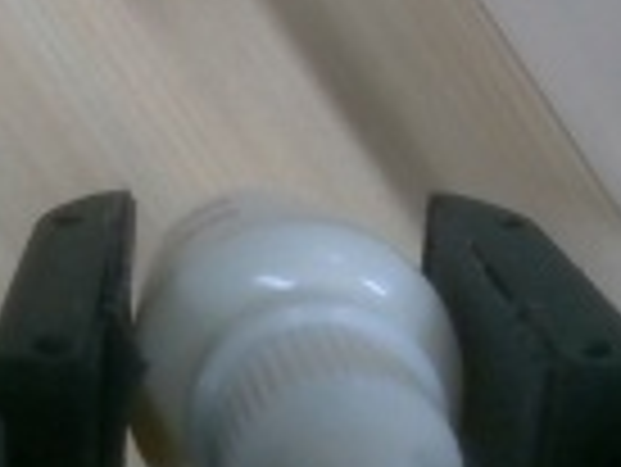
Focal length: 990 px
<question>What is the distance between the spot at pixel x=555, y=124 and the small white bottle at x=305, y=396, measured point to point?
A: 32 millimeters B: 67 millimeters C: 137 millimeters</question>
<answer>C</answer>
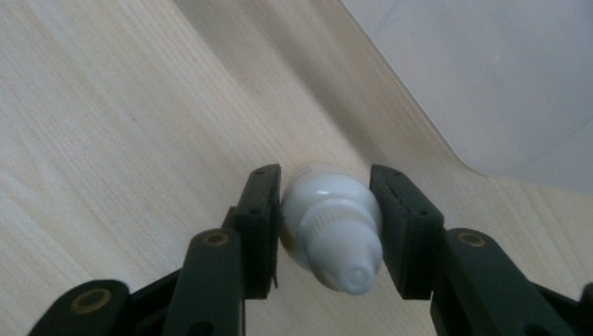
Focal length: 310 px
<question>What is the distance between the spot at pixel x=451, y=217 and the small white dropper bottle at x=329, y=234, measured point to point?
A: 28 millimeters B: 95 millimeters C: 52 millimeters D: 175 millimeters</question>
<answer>B</answer>
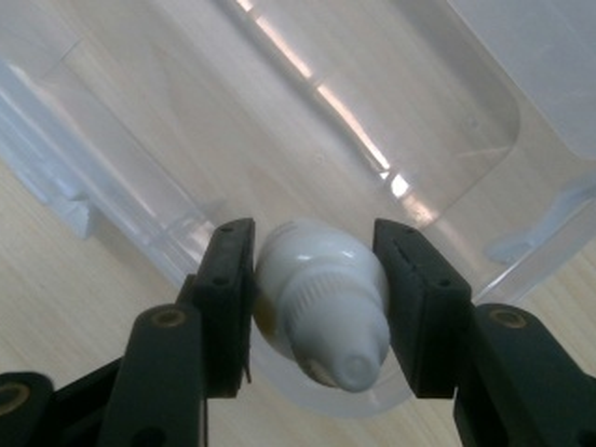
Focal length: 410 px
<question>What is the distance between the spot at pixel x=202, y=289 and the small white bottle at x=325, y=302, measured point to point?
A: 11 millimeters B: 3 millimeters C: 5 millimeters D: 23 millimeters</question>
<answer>D</answer>
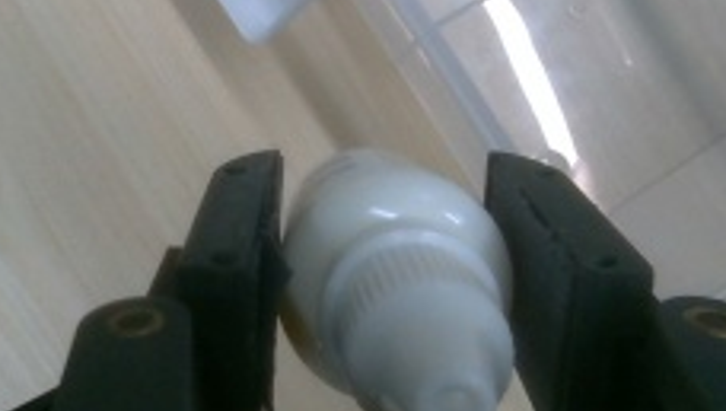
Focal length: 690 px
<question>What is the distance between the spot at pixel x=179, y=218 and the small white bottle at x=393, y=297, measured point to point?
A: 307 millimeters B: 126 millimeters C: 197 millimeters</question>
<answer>C</answer>
